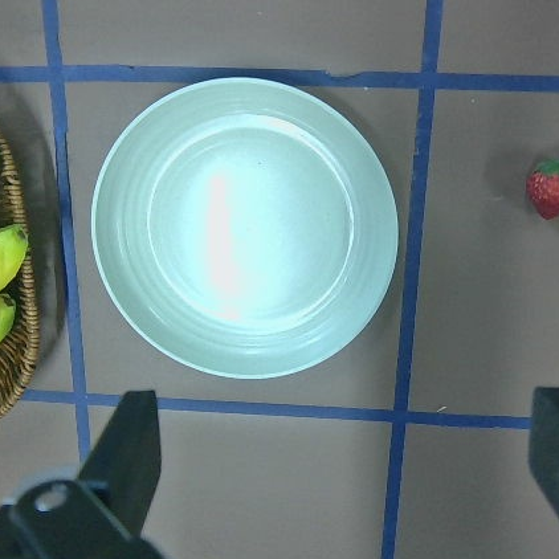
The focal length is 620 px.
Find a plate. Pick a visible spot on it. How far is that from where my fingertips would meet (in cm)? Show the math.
Where the fingertips would meet: at (343, 403), depth ≈ 15.9 cm
Plate: at (245, 217), depth ≈ 41.1 cm
Forward = object depth − fingertip depth = 41.1 − 15.9 = 25.2 cm
Right of the fingertips ≈ -4.7 cm
Down from the fingertips ≈ -6.2 cm
Straight-line distance = √(forward² + right² + down²) = √(25.2² + (-4.7)² + (-6.2)²) = 26.4 cm
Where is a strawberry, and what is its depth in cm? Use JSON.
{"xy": [555, 188], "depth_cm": 37.2}
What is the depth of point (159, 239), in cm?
41.7
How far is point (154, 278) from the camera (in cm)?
42.1
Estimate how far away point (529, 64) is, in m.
0.379
